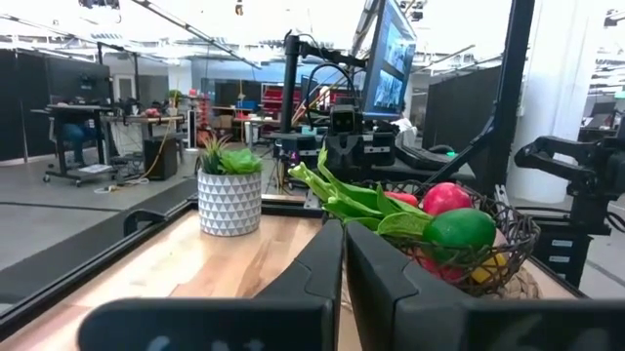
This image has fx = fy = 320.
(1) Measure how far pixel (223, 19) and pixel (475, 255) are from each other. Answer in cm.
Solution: About 628.3 centimetres, straight-line.
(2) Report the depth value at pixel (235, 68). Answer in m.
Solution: About 6.167 metres.
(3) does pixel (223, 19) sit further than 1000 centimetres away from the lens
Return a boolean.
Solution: False
